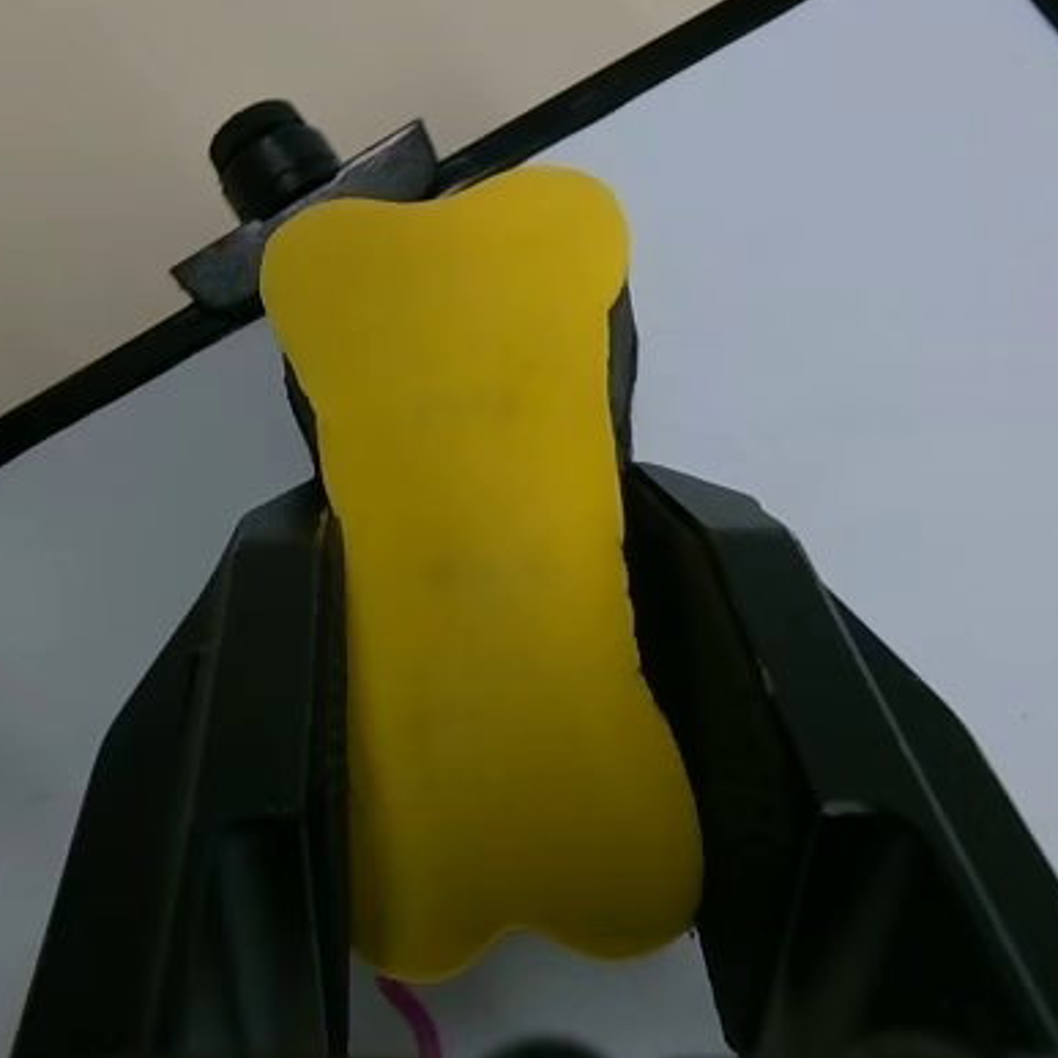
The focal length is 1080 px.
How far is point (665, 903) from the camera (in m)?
0.073
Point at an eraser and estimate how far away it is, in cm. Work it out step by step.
Pixel: (485, 613)
Edge pixels: (437, 201), (529, 931)
Span in the image = √((529 - 437)² + (931 - 201)²) = 736 px
True span ≈ 5.8 cm
Depth = focal length × true span / span in the image = 1080 × 5.8 / 736 = 8.5 cm
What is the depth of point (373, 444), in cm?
8.7
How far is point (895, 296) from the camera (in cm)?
11.3
